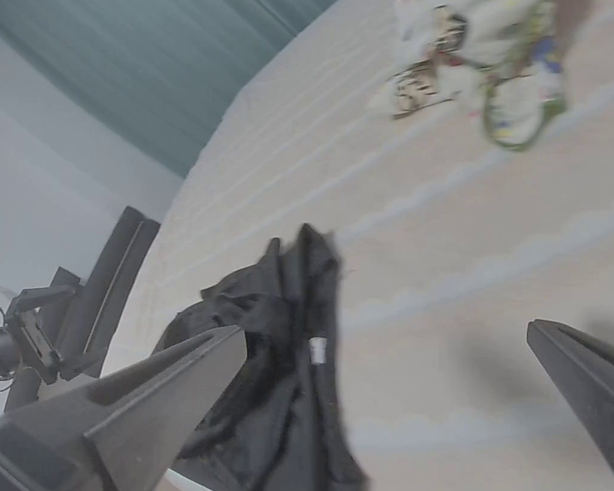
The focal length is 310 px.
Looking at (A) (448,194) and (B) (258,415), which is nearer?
(A) (448,194)

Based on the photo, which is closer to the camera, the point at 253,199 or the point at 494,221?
the point at 494,221

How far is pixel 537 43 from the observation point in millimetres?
144

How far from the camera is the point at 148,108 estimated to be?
2.02 meters

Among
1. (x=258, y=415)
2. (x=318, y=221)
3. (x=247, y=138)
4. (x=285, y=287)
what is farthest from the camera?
(x=247, y=138)

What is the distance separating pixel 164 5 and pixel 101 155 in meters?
1.28

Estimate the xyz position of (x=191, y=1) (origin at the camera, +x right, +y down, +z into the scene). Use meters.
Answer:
(-0.692, -1.234, 1.332)

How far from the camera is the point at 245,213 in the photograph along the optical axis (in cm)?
47.6

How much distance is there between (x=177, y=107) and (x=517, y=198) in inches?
89.41

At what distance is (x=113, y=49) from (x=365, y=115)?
7.066 ft

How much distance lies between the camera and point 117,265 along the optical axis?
2111 millimetres

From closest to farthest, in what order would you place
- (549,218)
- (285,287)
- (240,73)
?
1. (549,218)
2. (285,287)
3. (240,73)

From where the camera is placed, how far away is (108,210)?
86.64 inches

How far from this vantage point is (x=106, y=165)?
86.94 inches

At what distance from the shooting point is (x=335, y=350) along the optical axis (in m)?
0.21

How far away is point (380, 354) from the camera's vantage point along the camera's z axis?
0.605 feet

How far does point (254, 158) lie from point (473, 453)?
1.857 feet

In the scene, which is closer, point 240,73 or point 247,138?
point 247,138

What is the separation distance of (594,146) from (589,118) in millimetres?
22

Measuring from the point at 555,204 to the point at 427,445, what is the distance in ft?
0.45

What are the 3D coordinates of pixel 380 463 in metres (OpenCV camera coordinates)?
(0.033, 0.118, 0.152)

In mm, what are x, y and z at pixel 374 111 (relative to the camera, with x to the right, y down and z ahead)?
(73, -149, 323)

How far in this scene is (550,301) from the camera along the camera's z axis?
0.382 feet
